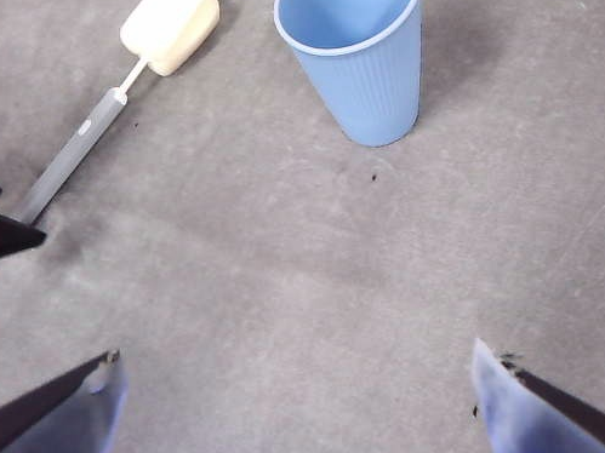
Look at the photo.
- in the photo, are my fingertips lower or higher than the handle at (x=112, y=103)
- lower
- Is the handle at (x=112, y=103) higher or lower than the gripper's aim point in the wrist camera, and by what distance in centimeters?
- up by 2.7 cm
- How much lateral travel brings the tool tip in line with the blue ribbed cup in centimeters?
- right by 3.2 cm
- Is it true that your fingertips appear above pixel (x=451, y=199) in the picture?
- no
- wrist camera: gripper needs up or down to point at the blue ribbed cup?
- up
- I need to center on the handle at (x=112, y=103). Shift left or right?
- left
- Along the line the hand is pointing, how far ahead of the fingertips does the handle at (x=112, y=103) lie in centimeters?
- 36.1 cm
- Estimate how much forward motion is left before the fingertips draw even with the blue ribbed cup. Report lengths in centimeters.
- 27.1 cm
